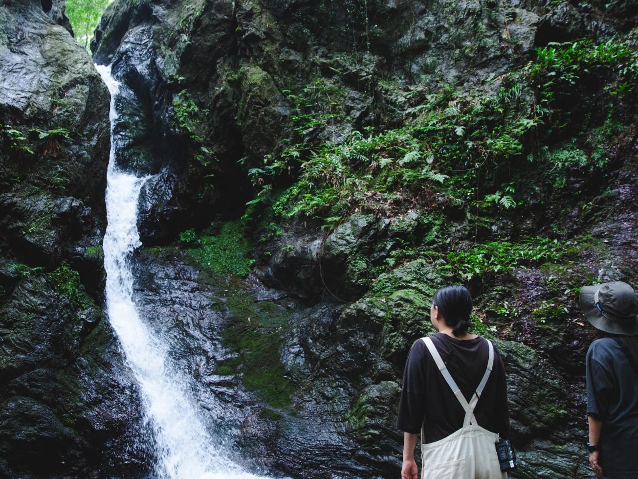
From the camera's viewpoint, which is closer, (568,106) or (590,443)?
(590,443)

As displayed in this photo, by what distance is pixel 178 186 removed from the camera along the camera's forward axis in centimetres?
1330

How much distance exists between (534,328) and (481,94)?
5.08 m

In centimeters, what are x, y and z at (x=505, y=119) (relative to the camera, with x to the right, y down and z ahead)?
(348, -228, 1026)

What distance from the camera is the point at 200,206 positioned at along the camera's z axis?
43.8 feet

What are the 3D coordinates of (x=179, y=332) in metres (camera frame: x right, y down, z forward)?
(-2.91, 1.94, 10.45)

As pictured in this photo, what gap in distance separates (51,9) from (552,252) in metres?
13.4

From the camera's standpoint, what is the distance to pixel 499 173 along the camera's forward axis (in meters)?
10.0

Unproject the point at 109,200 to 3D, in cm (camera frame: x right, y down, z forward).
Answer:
(-546, -102, 1290)

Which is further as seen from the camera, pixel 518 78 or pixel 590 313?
pixel 518 78

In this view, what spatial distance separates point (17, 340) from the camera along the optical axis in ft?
26.5

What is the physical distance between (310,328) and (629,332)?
6.71 metres

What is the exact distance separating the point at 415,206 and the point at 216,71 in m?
6.93

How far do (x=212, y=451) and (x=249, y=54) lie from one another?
31.2ft

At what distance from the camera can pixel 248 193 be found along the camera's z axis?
531 inches

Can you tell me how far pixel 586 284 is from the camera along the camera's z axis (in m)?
8.09

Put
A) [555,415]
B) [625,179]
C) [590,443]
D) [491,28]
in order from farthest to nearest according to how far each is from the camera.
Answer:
[491,28]
[625,179]
[555,415]
[590,443]

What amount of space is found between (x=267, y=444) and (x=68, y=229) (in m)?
5.68

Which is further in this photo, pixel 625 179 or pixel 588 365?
pixel 625 179

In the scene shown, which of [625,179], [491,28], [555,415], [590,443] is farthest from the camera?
[491,28]

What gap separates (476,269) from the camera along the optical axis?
864cm

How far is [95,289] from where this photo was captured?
33.8ft

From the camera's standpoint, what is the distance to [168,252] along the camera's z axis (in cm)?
1274
